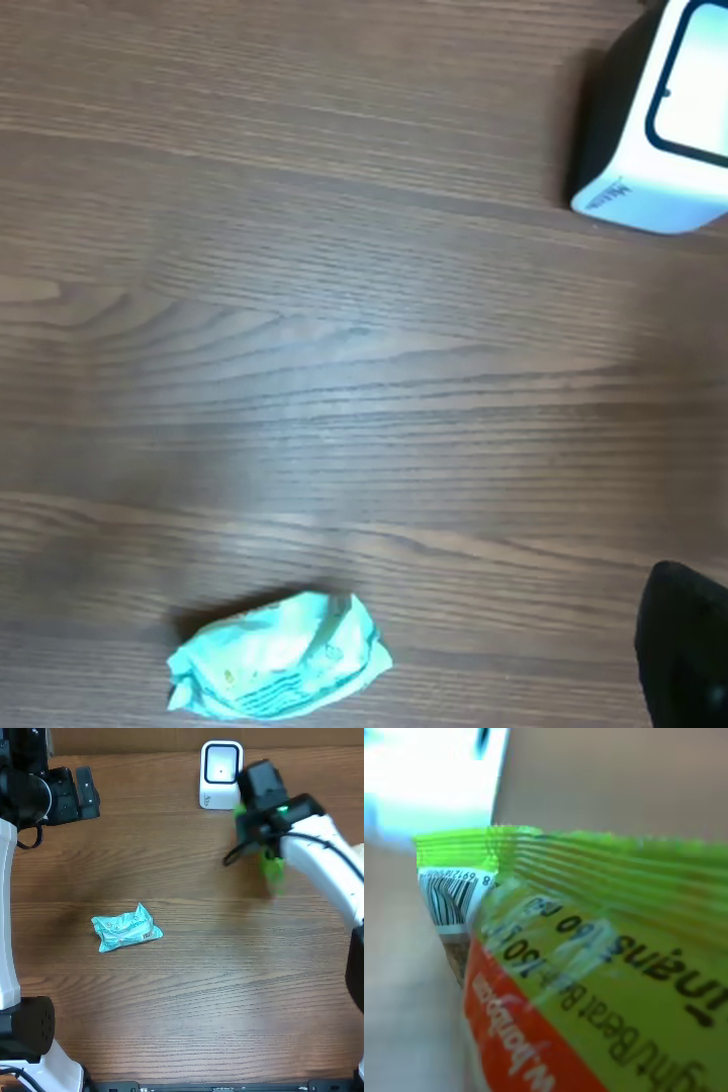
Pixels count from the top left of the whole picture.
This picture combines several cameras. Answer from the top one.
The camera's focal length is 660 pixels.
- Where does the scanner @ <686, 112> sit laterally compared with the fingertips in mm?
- Right by 230 millimetres.
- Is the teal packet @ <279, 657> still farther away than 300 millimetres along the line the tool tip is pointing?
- No.
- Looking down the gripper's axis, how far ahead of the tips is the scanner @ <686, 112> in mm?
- 326 millimetres.
